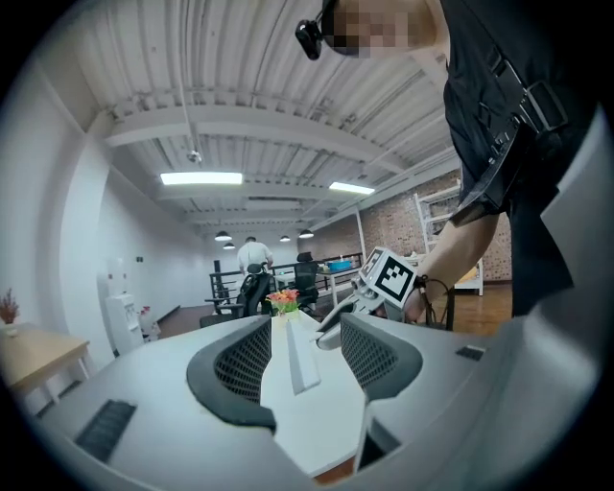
Depth of the surface at (x=302, y=122) from the viewer? I need it in feet.
Answer: 5.3 feet
Verify: the surface at (x=309, y=332) has smaller depth from the camera than the surface at (x=366, y=210). Reply YES or NO.
Answer: YES
Is it more than 3.5 feet from the camera to the surface at (x=257, y=159)? Reply YES or NO.
Answer: YES
For this image, is the surface at (x=259, y=226) less than 30 feet away from the camera? Reply YES or NO.
Answer: YES
the depth at the surface at (x=294, y=277)? I need it in feet.
Answer: 8.8 feet
How far does the camera sit from the surface at (x=260, y=222)? I need it in feet.
Answer: 17.1 feet
